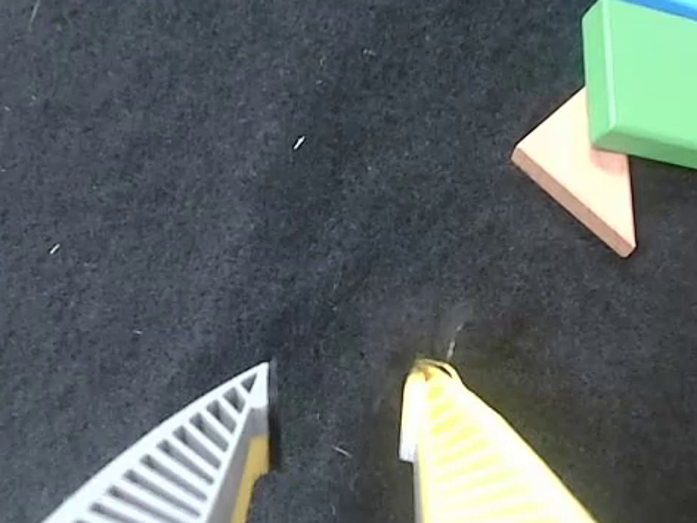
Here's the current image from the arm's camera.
the spot at pixel x=172, y=65–the tan triangle at x=585, y=178 distance (cm) = 10.6
the spot at pixel x=299, y=361–the spot at pixel x=607, y=507 distance (cm) = 7.1
the spot at pixel x=68, y=93–the spot at pixel x=421, y=108 distance (cm) = 9.2
the spot at pixel x=80, y=362–the spot at pixel x=299, y=426 distance (cm) = 5.4
the spot at pixel x=80, y=362 camera range (cm) = 15.4
greater camera distance (the spot at pixel x=68, y=93, the spot at pixel x=299, y=361) = spot at pixel x=68, y=93
